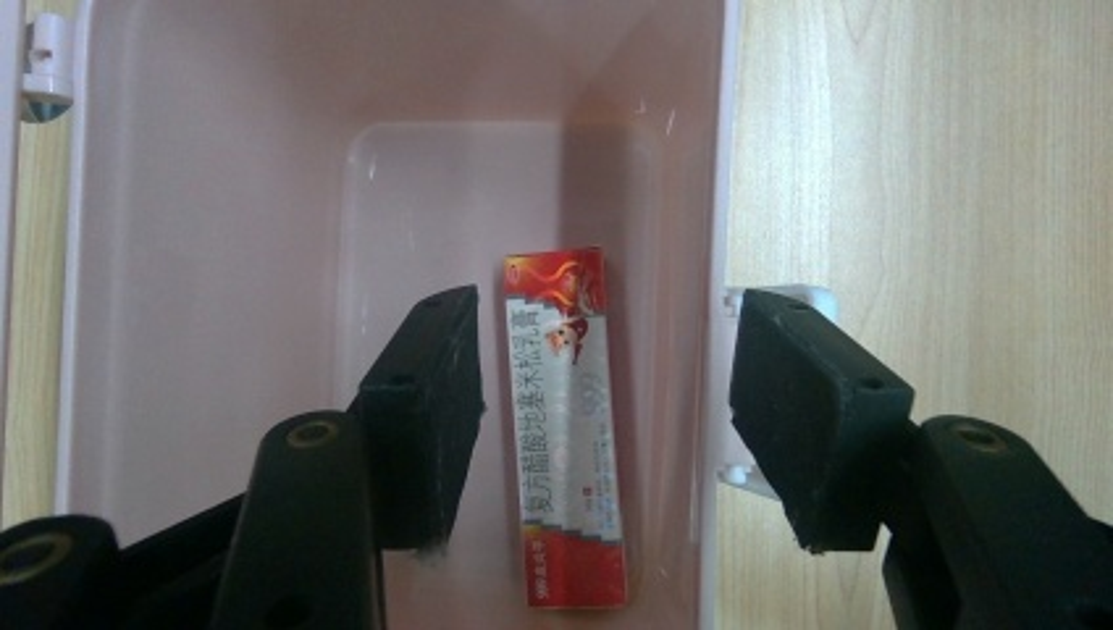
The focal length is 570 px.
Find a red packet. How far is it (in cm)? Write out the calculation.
Pixel: (555, 284)
Edge pixels: (514, 433), (614, 425)
Size in pixels = sqrt((614 - 514)**2 + (433 - 425)**2) = 100 px
True size ~ 4.0 cm
Distance from the camera = focal length * true size / size in pixels = 570 * 4.0 / 100 = 22.8 cm
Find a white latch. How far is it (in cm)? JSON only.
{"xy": [48, 61], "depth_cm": 13.5}
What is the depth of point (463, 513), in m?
0.254
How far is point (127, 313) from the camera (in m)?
0.154
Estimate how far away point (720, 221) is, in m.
0.122
